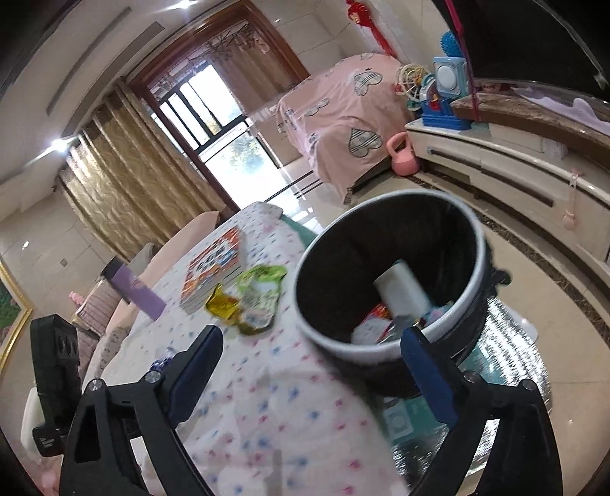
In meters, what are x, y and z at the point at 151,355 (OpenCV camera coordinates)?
(-0.342, 0.202, 0.392)

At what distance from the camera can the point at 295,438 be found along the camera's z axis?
0.15m

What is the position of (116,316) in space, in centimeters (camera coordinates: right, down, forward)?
(-176.0, 49.4, 155.9)

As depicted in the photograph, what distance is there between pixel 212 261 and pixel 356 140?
3.712 ft

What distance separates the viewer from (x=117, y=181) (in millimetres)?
1773

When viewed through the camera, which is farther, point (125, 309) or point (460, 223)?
point (125, 309)

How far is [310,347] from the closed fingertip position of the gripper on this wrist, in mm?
96

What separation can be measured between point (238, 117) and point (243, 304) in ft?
12.26

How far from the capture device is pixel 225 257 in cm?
44.0

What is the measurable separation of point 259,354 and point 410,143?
1431 millimetres

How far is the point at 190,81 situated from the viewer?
2.50 metres

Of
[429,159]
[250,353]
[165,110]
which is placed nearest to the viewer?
[250,353]

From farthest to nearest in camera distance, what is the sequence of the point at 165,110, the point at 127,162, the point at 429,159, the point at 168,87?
1. the point at 165,110
2. the point at 168,87
3. the point at 127,162
4. the point at 429,159

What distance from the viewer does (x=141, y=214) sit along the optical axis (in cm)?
204.2

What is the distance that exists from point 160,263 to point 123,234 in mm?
1117

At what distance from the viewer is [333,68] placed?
1.36m

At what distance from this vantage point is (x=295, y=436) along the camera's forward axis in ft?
0.51

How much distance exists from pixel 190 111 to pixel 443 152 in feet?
12.03

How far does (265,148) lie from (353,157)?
2.55 m

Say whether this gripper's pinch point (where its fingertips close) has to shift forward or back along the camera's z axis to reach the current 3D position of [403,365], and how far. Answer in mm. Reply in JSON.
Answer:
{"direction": "forward", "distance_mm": 19}

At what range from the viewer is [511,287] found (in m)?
0.53

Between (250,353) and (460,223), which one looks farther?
(250,353)

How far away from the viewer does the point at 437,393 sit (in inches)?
2.58

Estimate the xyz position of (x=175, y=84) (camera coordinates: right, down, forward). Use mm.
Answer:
(-1789, -2356, 2047)

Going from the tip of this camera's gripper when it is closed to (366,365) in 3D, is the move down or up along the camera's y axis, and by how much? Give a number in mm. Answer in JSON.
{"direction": "down", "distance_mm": 43}

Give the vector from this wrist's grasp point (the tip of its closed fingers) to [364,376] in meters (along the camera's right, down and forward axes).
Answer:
(0.043, 0.055, 0.041)

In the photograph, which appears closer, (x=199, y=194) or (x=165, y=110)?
(x=199, y=194)
